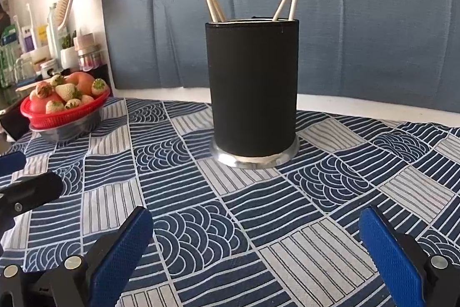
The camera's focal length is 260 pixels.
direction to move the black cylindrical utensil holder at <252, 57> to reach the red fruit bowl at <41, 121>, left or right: left
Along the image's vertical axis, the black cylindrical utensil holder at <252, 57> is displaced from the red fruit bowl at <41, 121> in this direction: up.
